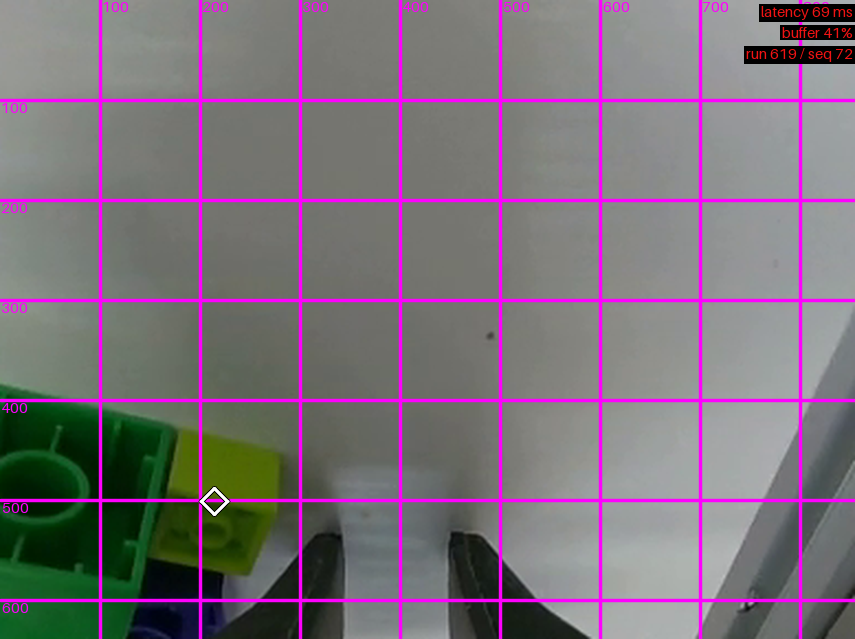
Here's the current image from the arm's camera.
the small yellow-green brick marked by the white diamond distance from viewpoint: 124 millimetres.
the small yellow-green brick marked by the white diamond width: 15 millimetres.
